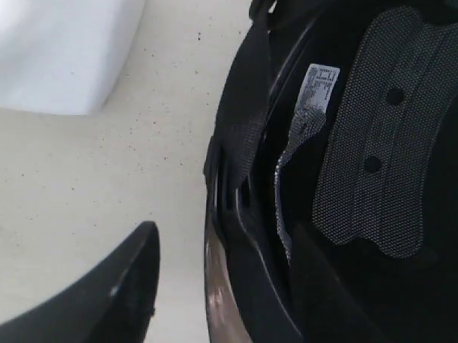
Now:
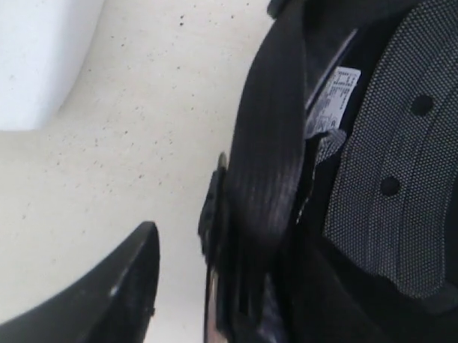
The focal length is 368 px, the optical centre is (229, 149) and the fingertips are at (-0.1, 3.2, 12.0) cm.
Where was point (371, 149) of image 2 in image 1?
[354, 133]
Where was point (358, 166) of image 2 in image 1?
[343, 147]
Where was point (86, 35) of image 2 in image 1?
[125, 46]
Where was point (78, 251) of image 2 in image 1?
[114, 218]
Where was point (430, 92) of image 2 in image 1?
[400, 85]
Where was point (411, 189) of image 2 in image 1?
[391, 166]
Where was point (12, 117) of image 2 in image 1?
[69, 103]
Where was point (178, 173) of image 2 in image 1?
[196, 156]
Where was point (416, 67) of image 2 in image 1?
[385, 64]
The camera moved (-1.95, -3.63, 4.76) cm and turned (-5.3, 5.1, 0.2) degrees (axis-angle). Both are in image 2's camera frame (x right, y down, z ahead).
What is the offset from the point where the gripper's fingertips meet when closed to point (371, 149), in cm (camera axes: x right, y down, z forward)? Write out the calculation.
Same point in image 1: (354, 133)
Lens distortion: small
With the camera's turn undone = (354, 133) rotated by (5.3, -5.1, -0.2) degrees = (319, 99)
Disparity in x = 319 − 371 = -52 px
Pixels from centre = 319 − 229 = 90 px
Depth = (focal length × move right − pixels from centre × move ahead) / disparity = (368 × (-1.95) − 90 × 4.76) / (-52) = (-717.6 − 428.4) / (-52) = -1146 / (-52) = 22.0 cm
Right of the camera = (x − centre x) × depth / focal length = (371 − 229) × 22.0 / 368 = 8.5 cm
Down from the camera = (y − centre y) × depth / focal length = (149 − 149) × 22.0 / 368 = 0.0 cm
From the fingertips = (right, down, depth) − fingertips = (8.5, 0.0, 22.0) − (-0.1, 3.2, 12.0) = (8.6, -3.2, 10.0) cm
Is that point where the fingertips would close? no
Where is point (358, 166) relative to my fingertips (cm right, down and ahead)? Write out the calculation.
Same point in image 1: (343, 147)
Lens distortion: small
With the camera's turn undone = (343, 147) rotated by (5.3, -5.1, -0.2) degrees = (308, 113)
Disparity in y = 113 − 166 = -53 px
Pixels from centre = 113 − 149 = -36 px
Depth = (focal length × move down − pixels from centre × move ahead) / disparity = (368 × (-3.63) − (-36) × 4.76) / (-53) = (-1335.84 − (-171.36)) / (-53) = -1164.48 / (-53) = 22.0 cm
Right of the camera = (x − centre x) × depth / focal length = (358 − 229) × 22.0 / 368 = 7.7 cm
Down from the camera = (y − centre y) × depth / focal length = (166 − 149) × 22.0 / 368 = 1.0 cm
From the fingertips = (right, down, depth) − fingertips = (7.7, 1.0, 22.0) − (-0.1, 3.2, 12.0) = (7.8, -2.2, 10.0) cm
Is that point where the fingertips would close? no
